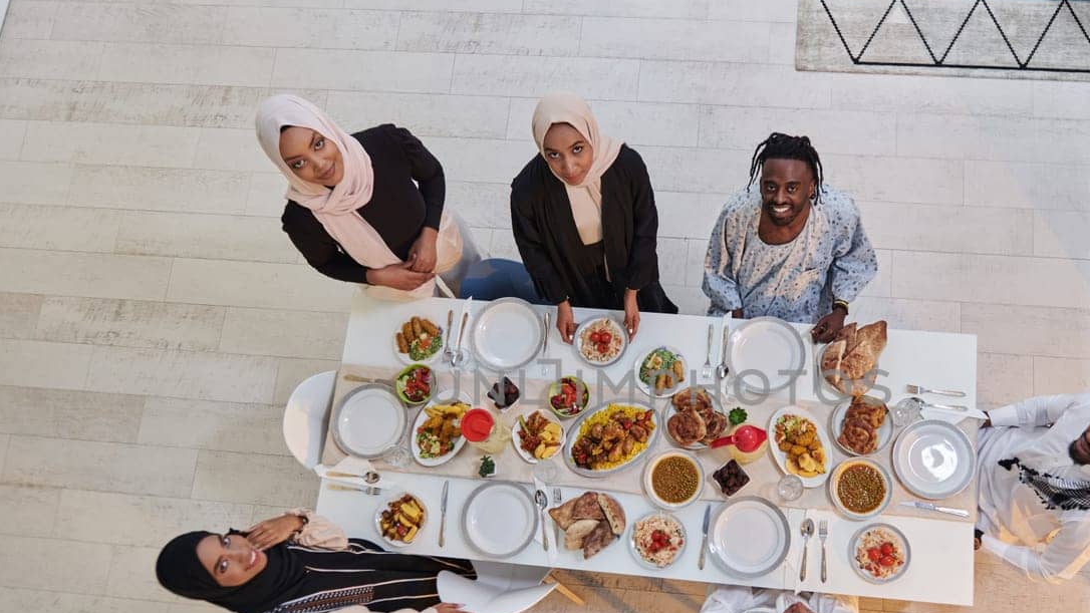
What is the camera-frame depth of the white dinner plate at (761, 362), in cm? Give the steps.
Edges: (725, 356), (807, 356)
Physical span parallel to the image plane ≈ 29.8 cm
Apparent span = 807 - 725 = 82 px
Focal length ≈ 810 px
Distance from the camera = focal length × physical span / apparent span = 810 × 29.8 / 82 = 294.4 cm
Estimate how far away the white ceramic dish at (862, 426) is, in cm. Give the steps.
Edges: (830, 426), (894, 426)
Physical span parallel to the image plane ≈ 22.2 cm
Apparent span = 894 - 830 = 64 px
Distance from the camera = focal length × physical span / apparent span = 810 × 22.2 / 64 = 281.0 cm
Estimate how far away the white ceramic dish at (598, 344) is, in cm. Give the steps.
Edges: (574, 341), (628, 341)
Physical span parallel to the image plane ≈ 19.9 cm
Apparent span = 628 - 574 = 54 px
Distance from the camera = focal length × physical span / apparent span = 810 × 19.9 / 54 = 298.5 cm
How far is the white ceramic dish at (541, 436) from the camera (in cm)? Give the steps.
Edges: (512, 435), (564, 435)
Physical span parallel to the image plane ≈ 18.4 cm
Apparent span = 564 - 512 = 52 px
Distance from the camera = focal length × physical span / apparent span = 810 × 18.4 / 52 = 286.6 cm
